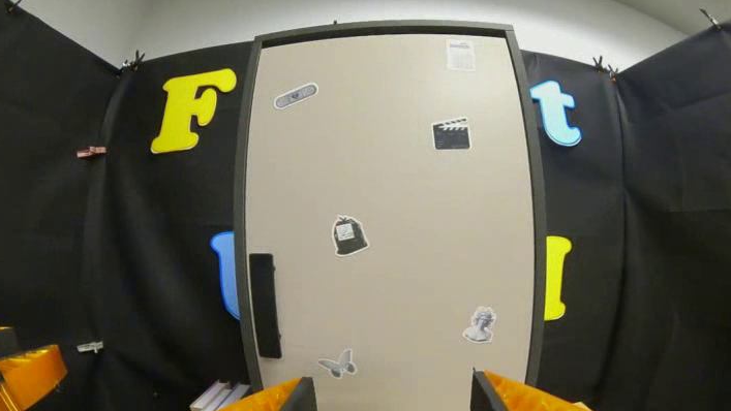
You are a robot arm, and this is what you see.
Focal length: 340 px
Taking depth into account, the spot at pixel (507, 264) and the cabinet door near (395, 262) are 12.9 centimeters apart.
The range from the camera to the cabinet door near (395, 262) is 35.5 centimeters.
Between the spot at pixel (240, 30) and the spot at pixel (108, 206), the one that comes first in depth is the spot at pixel (108, 206).
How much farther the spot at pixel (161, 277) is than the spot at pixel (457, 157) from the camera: 47.4 centimeters.
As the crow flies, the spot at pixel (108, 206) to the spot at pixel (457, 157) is 101.9 centimeters.
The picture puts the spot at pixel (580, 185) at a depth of 85.9 centimeters.
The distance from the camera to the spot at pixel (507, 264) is 34.7 centimeters.
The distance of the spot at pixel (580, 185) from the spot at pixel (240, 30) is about 129.3 centimeters.
